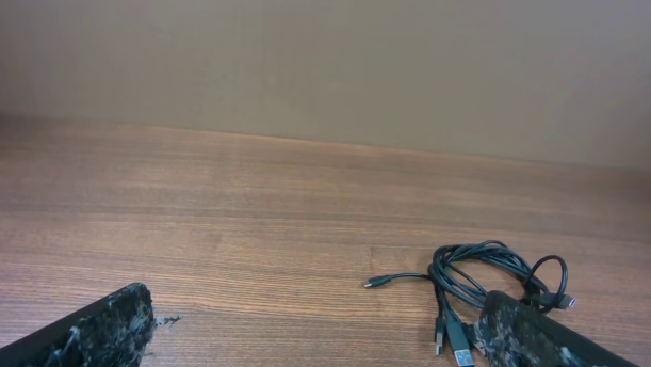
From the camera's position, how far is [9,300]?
0.901ft

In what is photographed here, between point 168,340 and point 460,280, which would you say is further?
point 460,280

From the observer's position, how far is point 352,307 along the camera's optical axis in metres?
0.311

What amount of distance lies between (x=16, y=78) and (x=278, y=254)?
21.65 inches

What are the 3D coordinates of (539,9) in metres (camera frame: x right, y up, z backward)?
(0.324, 0.264, -0.520)

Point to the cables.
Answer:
(491, 277)

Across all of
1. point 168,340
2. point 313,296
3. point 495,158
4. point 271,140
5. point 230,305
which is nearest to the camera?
point 168,340

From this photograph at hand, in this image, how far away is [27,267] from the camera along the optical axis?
0.305 m

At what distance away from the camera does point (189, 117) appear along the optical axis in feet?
1.948

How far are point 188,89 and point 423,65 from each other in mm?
388

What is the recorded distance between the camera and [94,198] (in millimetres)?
401

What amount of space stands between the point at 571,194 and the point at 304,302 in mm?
490

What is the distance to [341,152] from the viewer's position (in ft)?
1.938

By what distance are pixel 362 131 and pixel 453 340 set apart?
401 mm

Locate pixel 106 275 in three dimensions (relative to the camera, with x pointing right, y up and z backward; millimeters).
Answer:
(-198, -83, -307)

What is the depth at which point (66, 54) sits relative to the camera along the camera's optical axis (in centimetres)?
53.5

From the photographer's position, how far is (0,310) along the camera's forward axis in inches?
10.50

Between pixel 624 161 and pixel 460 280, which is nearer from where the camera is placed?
pixel 460 280
